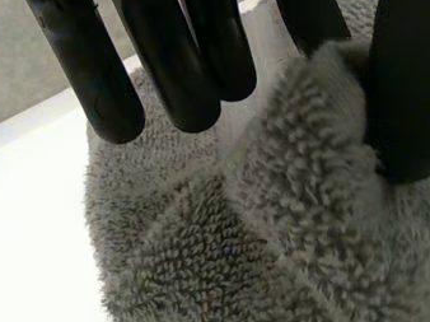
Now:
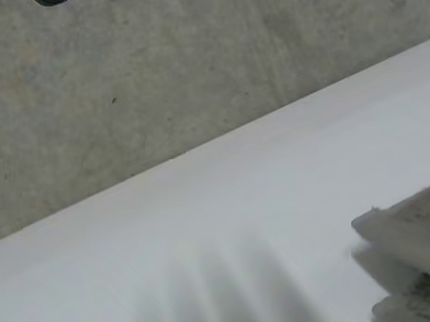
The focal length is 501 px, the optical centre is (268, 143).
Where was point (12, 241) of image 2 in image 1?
[46, 104]
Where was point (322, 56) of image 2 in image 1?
out of view
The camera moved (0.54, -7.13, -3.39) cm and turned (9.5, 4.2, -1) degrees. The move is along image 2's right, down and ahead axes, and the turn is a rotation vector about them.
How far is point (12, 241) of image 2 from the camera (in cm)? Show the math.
In image 1: (46, 104)
Lens distortion: small
Without the rotation = (46, 104) rotated by (-9.5, -4.2, 1) degrees = (0, 183)
Shift in y = 183 - 241 = -58 px
Pixels from centre = 183 - 143 = 40 px
Depth = (focal length · move down - pixels from centre · move ahead) / shift = (501 · (-7.13) - 40 · (-3.39)) / (-58) = (-3572.13 - (-135.6)) / (-58) = -3436.53 / (-58) = 59.3 cm
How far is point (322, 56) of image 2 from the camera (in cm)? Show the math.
In image 1: out of view, so can't triangulate
Depth by eye ≈ 70.1 cm
